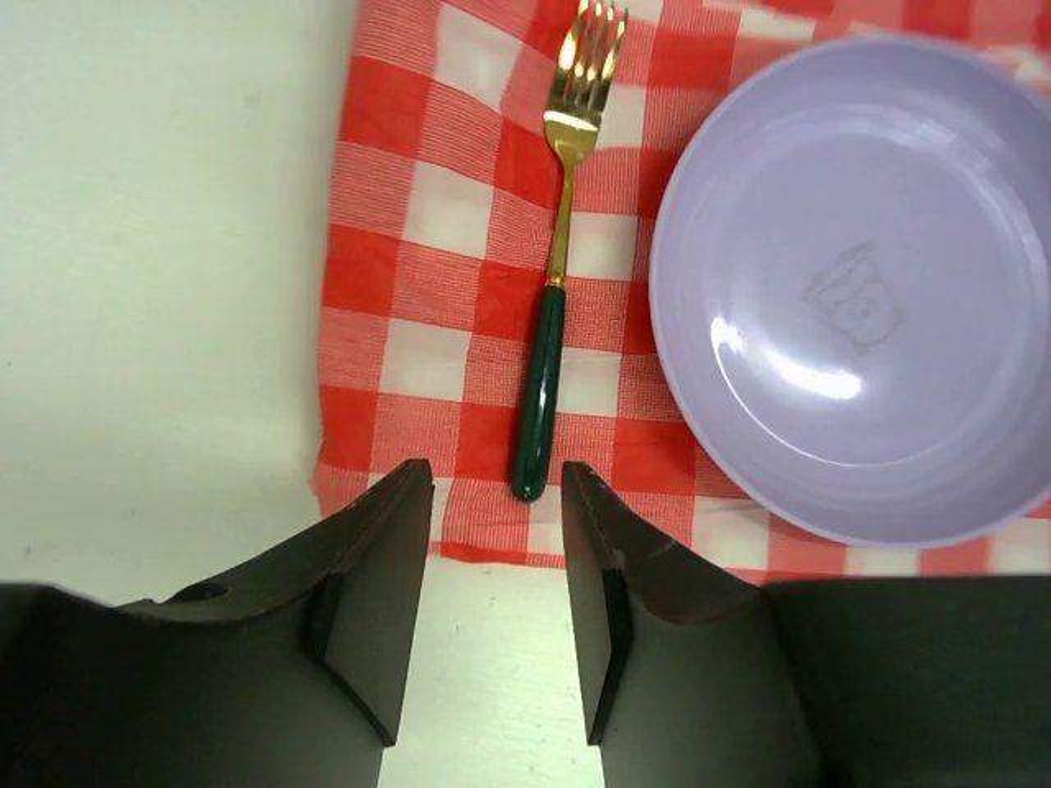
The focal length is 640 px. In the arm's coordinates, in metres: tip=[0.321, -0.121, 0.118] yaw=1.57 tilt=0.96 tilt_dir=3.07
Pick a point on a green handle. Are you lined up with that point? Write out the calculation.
Green handle: at (546, 360)
Where the gripper would land if it went straight down: (488, 463)
Offset right in the picture ≈ 0.021 m
Offset up in the picture ≈ 0.038 m
Picture right, in the arm's axes = (cos(yaw), sin(yaw)) = (cos(1.57), sin(1.57)) = (0.001, 1.000)
Picture up, in the arm's axes = (-sin(yaw), cos(yaw)) = (-1.000, 0.001)
Move = offset right * picture right + offset up * picture up = 0.021 * (0.001, 1.000) + 0.038 * (-1.000, 0.001) = (-0.038, 0.021) m
Goal = tip + move = (0.321, -0.121) + (-0.038, 0.021) = (0.283, -0.100) m
Distance to move = sqrt((-0.038)^2 + 0.021^2) = 0.043 m
Lined up (within 0.02 m)? 0.043 >= 0.02, so no
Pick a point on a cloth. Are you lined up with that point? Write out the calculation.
Cloth: at (447, 176)
Where the gripper would land if it went straight down: (488, 463)
Offset right in the picture ≈ -0.015 m
Offset up in the picture ≈ 0.101 m
Picture right, in the arm's axes = (cos(yaw), sin(yaw)) = (cos(1.57), sin(1.57)) = (0.001, 1.000)
Picture up, in the arm's axes = (-sin(yaw), cos(yaw)) = (-1.000, 0.001)
Move = offset right * picture right + offset up * picture up = -0.015 * (0.001, 1.000) + 0.101 * (-1.000, 0.001) = (-0.101, -0.015) m
Goal = tip + move = (0.321, -0.121) + (-0.101, -0.015) = (0.220, -0.136) m
Distance to move = sqrt((-0.101)^2 + (-0.015)^2) = 0.102 m
Lined up (within 0.02 m)? 0.102 >= 0.02, so no
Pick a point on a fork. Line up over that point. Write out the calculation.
Fork: at (588, 53)
Where the gripper would land if it went straight down: (488, 463)
Offset right in the picture ≈ 0.038 m
Offset up in the picture ≈ 0.157 m
Picture right, in the arm's axes = (cos(yaw), sin(yaw)) = (cos(1.57), sin(1.57)) = (0.001, 1.000)
Picture up, in the arm's axes = (-sin(yaw), cos(yaw)) = (-1.000, 0.001)
Move = offset right * picture right + offset up * picture up = 0.038 * (0.001, 1.000) + 0.157 * (-1.000, 0.001) = (-0.157, 0.038) m
Goal = tip + move = (0.321, -0.121) + (-0.157, 0.038) = (0.164, -0.083) m
Distance to move = sqrt((-0.157)^2 + 0.038^2) = 0.162 m
Lined up before the move (within 0.02 m)? 0.162 >= 0.02, so no
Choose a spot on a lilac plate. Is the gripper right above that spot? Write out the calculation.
Lilac plate: at (848, 278)
Where the gripper would land if it went straight down: (488, 463)
Offset right in the picture ≈ 0.151 m
Offset up in the picture ≈ 0.076 m
Picture right, in the arm's axes = (cos(yaw), sin(yaw)) = (cos(1.57), sin(1.57)) = (0.001, 1.000)
Picture up, in the arm's axes = (-sin(yaw), cos(yaw)) = (-1.000, 0.001)
Move = offset right * picture right + offset up * picture up = 0.151 * (0.001, 1.000) + 0.076 * (-1.000, 0.001) = (-0.076, 0.151) m
Goal = tip + move = (0.321, -0.121) + (-0.076, 0.151) = (0.245, 0.030) m
Distance to move = sqrt((-0.076)^2 + 0.151^2) = 0.169 m
Lined up (within 0.02 m)? 0.169 >= 0.02, so no
